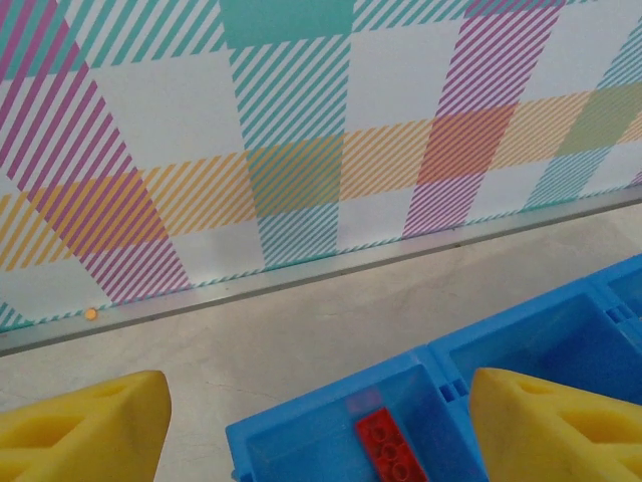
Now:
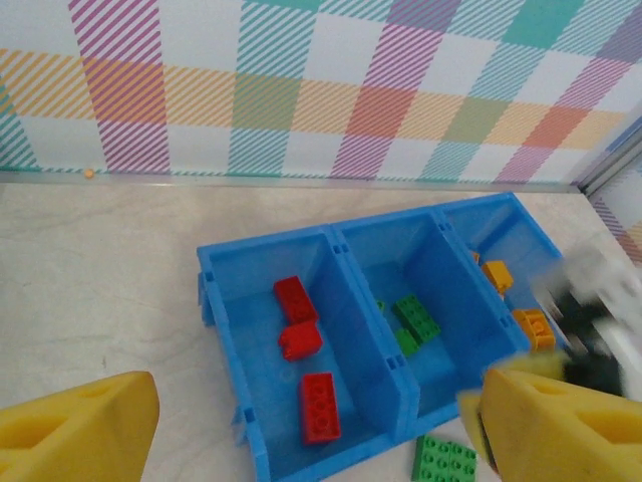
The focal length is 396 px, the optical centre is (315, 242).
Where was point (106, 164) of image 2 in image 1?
[109, 297]
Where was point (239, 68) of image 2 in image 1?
[248, 145]
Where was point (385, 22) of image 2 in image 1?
[463, 17]
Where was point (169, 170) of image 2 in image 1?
[189, 284]
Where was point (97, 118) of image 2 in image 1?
[77, 255]
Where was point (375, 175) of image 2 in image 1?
[463, 220]
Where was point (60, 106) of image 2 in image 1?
[23, 254]
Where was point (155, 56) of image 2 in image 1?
[124, 163]
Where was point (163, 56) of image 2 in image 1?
[134, 160]
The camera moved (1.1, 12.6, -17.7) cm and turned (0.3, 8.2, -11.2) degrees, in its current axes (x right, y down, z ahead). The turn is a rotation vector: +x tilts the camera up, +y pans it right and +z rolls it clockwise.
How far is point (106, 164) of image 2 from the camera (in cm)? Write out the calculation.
Same point in image 1: (109, 297)
Lens distortion: small
With the camera's turn undone = (109, 297) rotated by (-0.3, -8.2, 11.2) degrees = (23, 254)
Disparity in y = 254 - 164 = 90 px
Pixels from centre = 254 - 242 = 12 px
Depth = (focal length * move down - pixels from centre * move ahead) / disparity = (396 * 12.6 - 12 * (-17.7)) / 90 = (4989.6 - (-212.4)) / 90 = 5202 / 90 = 57.8 cm
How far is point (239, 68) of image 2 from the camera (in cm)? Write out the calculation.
Same point in image 1: (248, 145)
Lens distortion: small
With the camera's turn undone = (248, 145) rotated by (-0.3, -8.2, 11.2) degrees = (209, 127)
Disparity in y = 127 - 68 = 59 px
Pixels from centre = 127 - 242 = -115 px
Depth = (focal length * move down - pixels from centre * move ahead) / disparity = (396 * 12.6 - (-115) * (-17.7)) / 59 = (4989.6 - 2035.5) / 59 = 2954.1 / 59 = 50.1 cm
